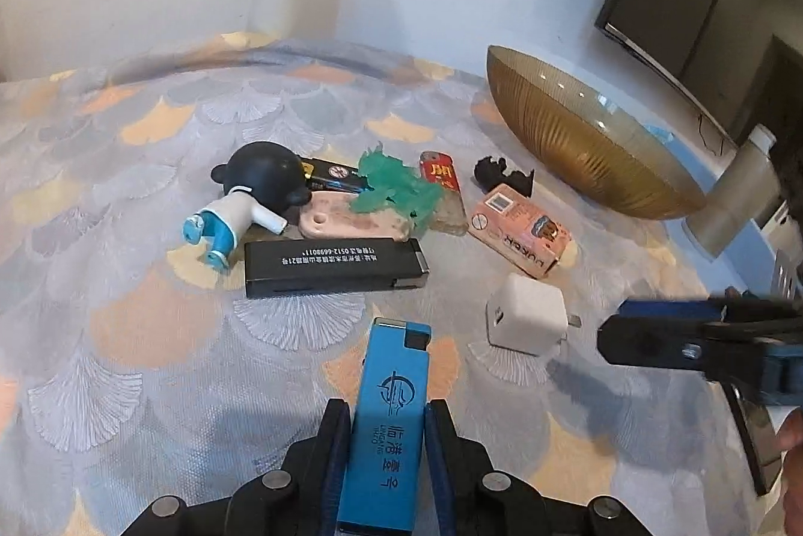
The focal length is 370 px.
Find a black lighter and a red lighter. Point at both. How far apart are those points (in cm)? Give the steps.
Black lighter: at (329, 269), depth ~ 15.0 cm
Red lighter: at (440, 173), depth ~ 22.2 cm
Gap across the image ~ 9.3 cm
Depth gap = 22.2 - 15.0 = 7.2 cm
Total distance = sqrt(gap across the image**2 + depth gap**2) = sqrt(9.3**2 + 7.2**2) = 11.8 cm
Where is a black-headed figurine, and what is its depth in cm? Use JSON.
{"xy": [262, 185], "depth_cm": 15.1}
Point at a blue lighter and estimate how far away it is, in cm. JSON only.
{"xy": [395, 372], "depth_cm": 13.1}
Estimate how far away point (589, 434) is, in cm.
14.9
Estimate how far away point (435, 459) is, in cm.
9.6
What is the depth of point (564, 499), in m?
0.128
